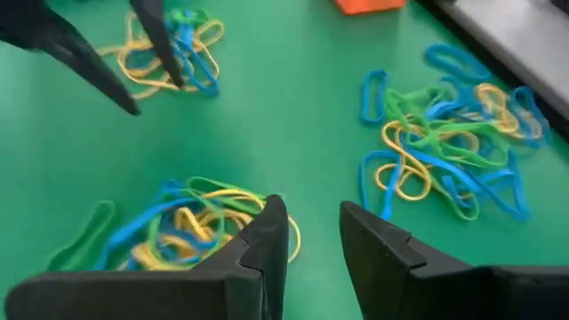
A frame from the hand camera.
Of the two, the spot at (548, 233) and the spot at (148, 239), the one nearest the camera is the spot at (148, 239).
The scene depth at the spot at (160, 127) is 27cm.
Along the camera's viewing axis, the spot at (255, 32) is 35cm out.
In camera coordinates, the spot at (180, 101) has a depth of 29cm.
Between the spot at (364, 260) and the spot at (474, 196), the one more in the foreground is the spot at (364, 260).
